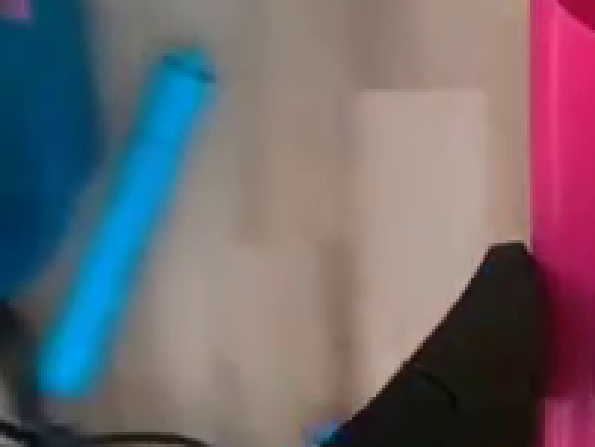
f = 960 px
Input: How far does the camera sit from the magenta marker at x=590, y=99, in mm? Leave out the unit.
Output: 89
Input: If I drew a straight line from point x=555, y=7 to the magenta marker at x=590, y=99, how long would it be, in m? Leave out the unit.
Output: 0.010
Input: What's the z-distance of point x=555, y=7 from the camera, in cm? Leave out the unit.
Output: 8.8
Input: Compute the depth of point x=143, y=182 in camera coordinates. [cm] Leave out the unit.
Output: 31.0
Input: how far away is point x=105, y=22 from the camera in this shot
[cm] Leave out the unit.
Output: 30.7
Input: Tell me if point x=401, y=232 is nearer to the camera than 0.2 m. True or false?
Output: False.
